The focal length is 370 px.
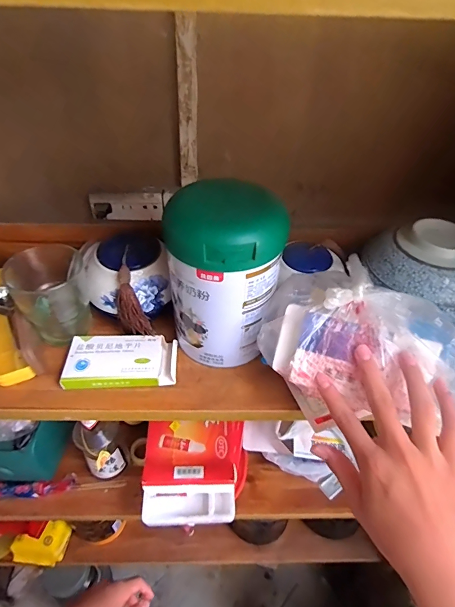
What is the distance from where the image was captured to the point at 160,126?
56.1 centimetres

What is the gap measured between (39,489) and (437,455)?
0.638m

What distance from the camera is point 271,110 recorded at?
536 mm

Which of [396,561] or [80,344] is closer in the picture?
[396,561]

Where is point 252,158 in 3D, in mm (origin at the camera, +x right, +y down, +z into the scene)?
(39, -224, 573)

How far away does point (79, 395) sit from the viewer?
429mm

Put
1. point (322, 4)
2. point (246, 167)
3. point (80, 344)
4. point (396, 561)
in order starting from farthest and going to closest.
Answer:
point (246, 167) > point (80, 344) > point (396, 561) > point (322, 4)

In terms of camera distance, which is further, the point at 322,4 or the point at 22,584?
the point at 22,584

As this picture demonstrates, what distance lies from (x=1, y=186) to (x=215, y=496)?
2.006 feet

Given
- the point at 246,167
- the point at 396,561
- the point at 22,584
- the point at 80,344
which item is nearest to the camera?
the point at 396,561

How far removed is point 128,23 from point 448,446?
62.3 cm

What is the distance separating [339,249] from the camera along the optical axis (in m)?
0.500

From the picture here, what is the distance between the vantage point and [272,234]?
361 mm

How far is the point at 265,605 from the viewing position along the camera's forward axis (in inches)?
44.11

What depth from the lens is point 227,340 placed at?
0.431 m

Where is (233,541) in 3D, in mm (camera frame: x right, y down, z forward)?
(14, 574, 894)

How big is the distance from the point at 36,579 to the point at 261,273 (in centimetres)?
129.6

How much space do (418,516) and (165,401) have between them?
26.8 cm

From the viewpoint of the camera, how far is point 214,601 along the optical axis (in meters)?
1.122

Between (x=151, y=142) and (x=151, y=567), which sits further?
(x=151, y=567)

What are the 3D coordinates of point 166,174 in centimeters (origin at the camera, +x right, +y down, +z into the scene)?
(-9.7, -20.7, 59.6)

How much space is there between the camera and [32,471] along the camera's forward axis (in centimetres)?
62.0

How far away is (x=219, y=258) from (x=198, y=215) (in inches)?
1.95
